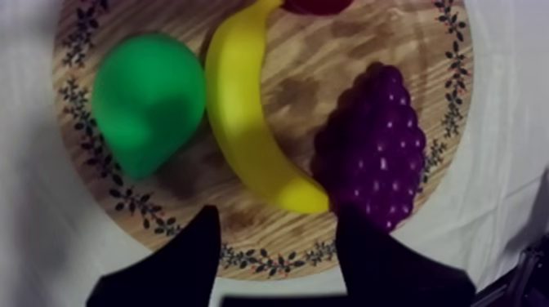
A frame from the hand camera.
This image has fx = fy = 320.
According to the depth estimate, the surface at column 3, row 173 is 190 mm from the camera.
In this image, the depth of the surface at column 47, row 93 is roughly 182 mm.
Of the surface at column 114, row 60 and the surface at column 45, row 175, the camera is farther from the surface at column 45, row 175.
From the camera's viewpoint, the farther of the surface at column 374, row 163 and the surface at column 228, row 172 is the surface at column 228, row 172.
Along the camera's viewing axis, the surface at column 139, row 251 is 237 mm out.
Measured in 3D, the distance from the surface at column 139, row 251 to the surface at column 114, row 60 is 166 mm.
